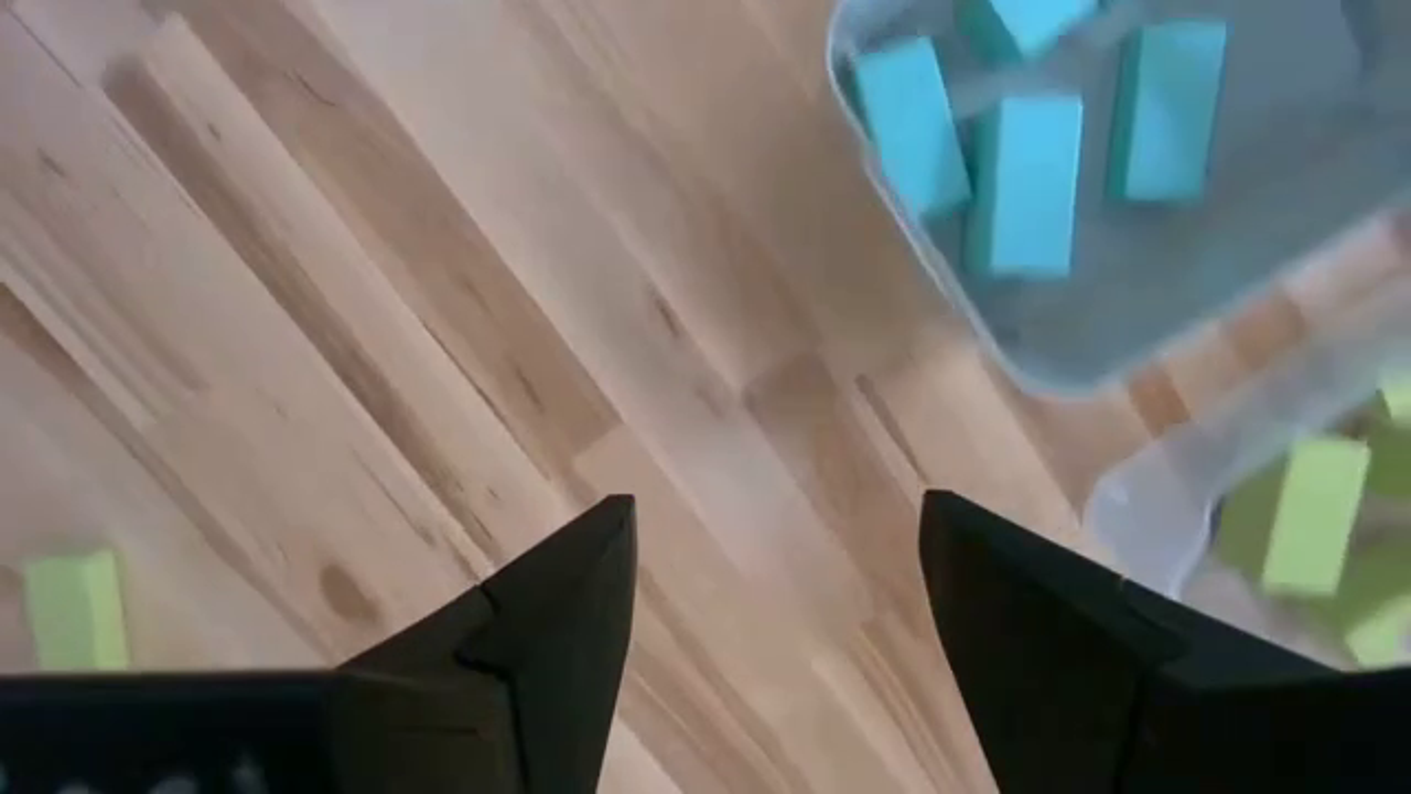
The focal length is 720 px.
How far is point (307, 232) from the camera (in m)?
0.289
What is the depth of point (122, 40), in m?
0.276
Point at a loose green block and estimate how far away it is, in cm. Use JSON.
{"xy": [71, 612], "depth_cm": 31.1}
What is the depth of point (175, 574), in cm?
31.8
